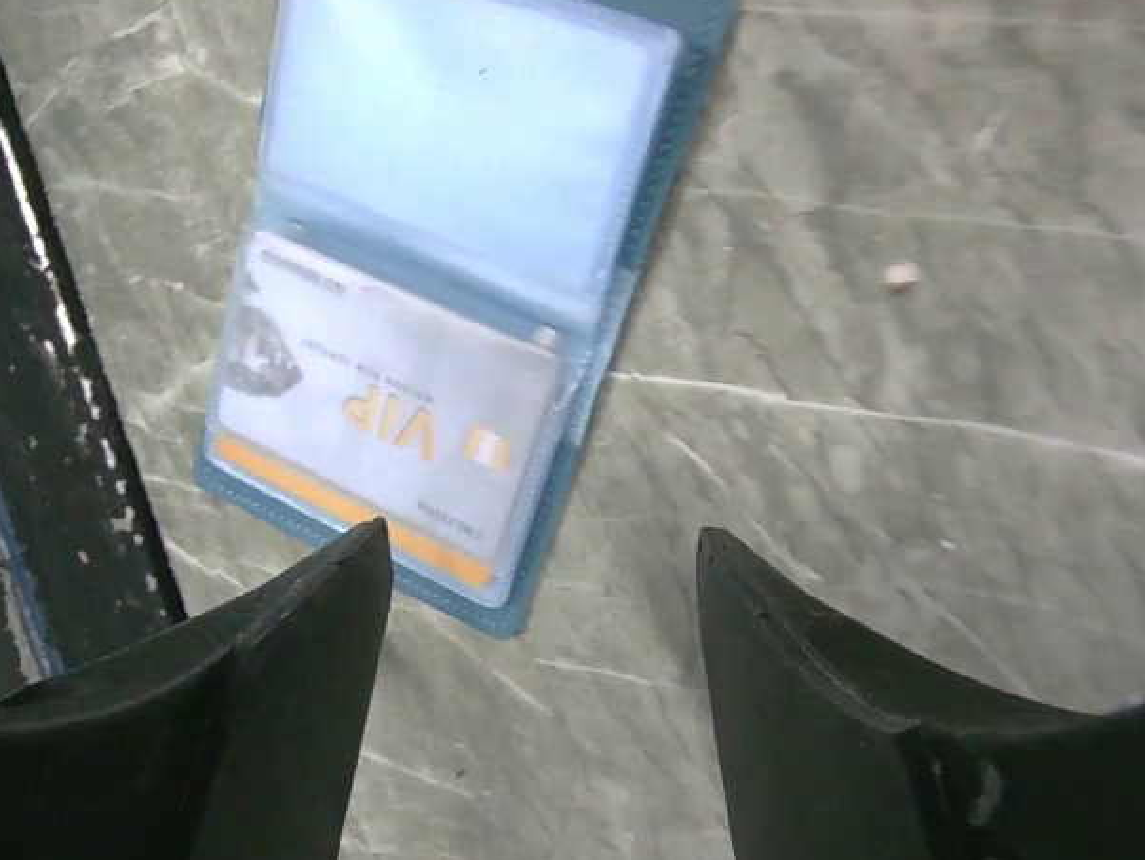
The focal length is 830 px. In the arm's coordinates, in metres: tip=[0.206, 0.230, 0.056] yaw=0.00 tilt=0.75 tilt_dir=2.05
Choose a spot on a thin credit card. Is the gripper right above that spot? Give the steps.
Thin credit card: pixel (385, 398)
Spot straight below the gripper: (629, 478)
Offset right in the image ≈ -0.061 m
Offset up in the image ≈ 0.016 m
Image right, in the arm's axes = (cos(yaw), sin(yaw)) = (cos(0.00), sin(0.00)) = (1.000, 0.000)
Image up, in the arm's axes = (-sin(yaw), cos(yaw)) = (0.000, 1.000)
Move = offset right × image right + offset up × image up = -0.061 × (1.000, 0.000) + 0.016 × (0.000, 1.000) = (-0.061, 0.016) m
Goal = tip + move = (0.206, 0.230) + (-0.061, 0.016) = (0.145, 0.246) m
Distance to move = √((-0.061)² + 0.016²) = 0.063 m
Lined up (within 0.02 m)? 0.063 ≥ 0.02, so no
